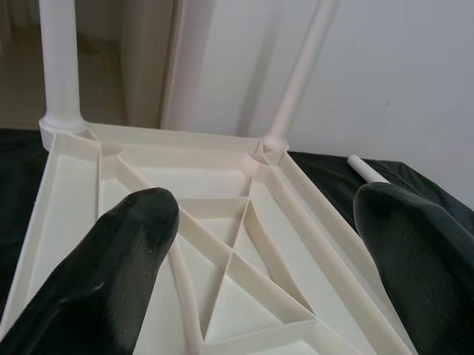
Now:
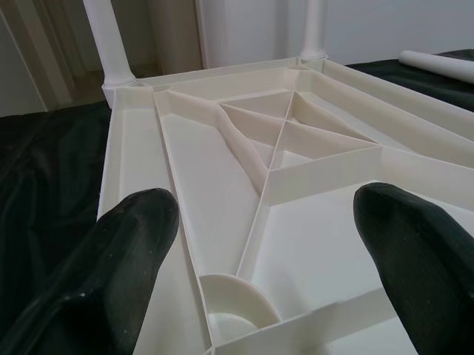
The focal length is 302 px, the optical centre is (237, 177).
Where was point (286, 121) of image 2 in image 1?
[234, 252]
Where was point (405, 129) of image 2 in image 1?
[341, 280]
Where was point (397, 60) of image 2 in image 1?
[345, 159]
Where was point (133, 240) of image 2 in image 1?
on the gripper
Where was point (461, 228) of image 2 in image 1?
on the gripper
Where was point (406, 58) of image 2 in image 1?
[354, 163]
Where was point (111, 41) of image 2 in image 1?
[66, 82]
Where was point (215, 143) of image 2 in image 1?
hidden
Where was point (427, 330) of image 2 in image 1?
on the gripper
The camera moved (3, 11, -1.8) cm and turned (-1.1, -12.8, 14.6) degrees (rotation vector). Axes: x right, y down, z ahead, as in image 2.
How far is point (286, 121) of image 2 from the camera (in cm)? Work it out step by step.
In image 1: (234, 252)
Lens distortion: small
With the camera's turn undone = (234, 252) rotated by (1.1, 12.8, -14.6) degrees = (321, 238)
Parallax in y = 238 - 121 = 117 px
Pixels from centre = 238 - 177 = 61 px
Depth = (focal length × move down - pixels from centre × move ahead) / parallax = (302 × 11 - 61 × (-1.8)) / 117 = (3322 - (-109.8)) / 117 = 3431.8 / 117 = 29.3 cm
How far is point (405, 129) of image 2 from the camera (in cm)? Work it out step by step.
In image 1: (341, 280)
Lens distortion: small
With the camera's turn undone = (341, 280) rotated by (1.1, 12.8, -14.6) degrees = (449, 244)
Parallax in y = 244 - 129 = 115 px
Pixels from centre = 244 - 177 = 67 px
Depth = (focal length × move down - pixels from centre × move ahead) / parallax = (302 × 11 - 67 × (-1.8)) / 115 = (3322 - (-120.6)) / 115 = 3442.6 / 115 = 29.9 cm
